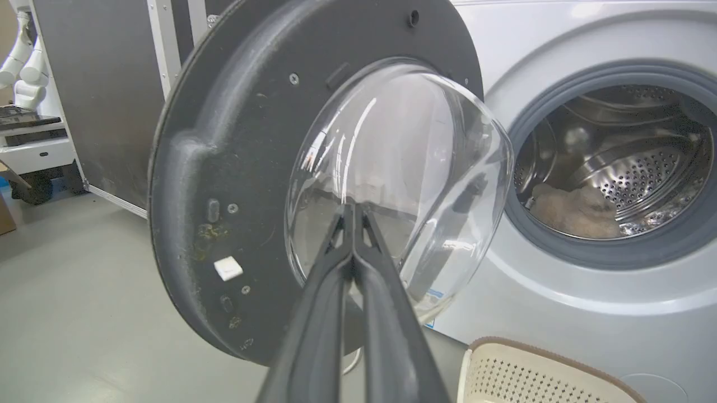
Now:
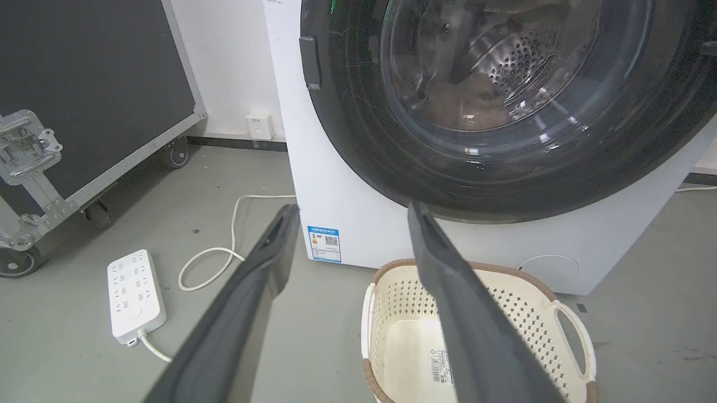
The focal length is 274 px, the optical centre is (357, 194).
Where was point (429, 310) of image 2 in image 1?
[515, 399]
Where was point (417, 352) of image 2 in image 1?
out of view
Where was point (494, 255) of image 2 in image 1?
[593, 360]
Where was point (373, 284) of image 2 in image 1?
[470, 350]
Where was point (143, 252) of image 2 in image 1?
hidden
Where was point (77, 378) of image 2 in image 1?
[211, 355]
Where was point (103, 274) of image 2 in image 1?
hidden
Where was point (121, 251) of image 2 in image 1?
hidden
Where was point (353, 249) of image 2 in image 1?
[449, 318]
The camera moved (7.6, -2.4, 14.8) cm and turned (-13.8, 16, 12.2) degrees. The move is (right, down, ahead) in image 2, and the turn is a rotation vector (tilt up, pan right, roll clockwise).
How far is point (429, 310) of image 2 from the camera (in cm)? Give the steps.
Same point in image 1: (515, 399)
Lens distortion: too large to triangulate
Depth by eye ≈ 54.7 cm
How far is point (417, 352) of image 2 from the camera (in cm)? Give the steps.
Same point in image 1: out of view, so can't triangulate
Depth by eye ≈ 50.3 cm
